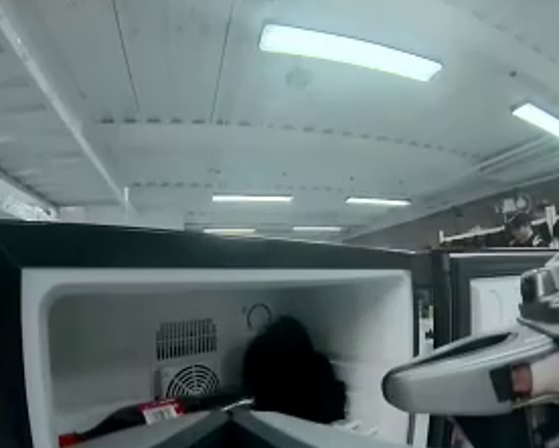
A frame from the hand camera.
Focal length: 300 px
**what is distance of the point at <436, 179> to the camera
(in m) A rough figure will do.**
It's 4.92 metres away.

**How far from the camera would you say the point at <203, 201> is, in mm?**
Looks like 4595 millimetres.

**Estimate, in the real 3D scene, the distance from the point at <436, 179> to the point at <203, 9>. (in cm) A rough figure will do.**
That's roughly 444 centimetres.

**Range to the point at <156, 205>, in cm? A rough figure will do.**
That's 453 centimetres.

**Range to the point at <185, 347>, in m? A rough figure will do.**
The point at <185, 347> sits about 0.36 metres away.

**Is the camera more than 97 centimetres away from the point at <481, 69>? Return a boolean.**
true

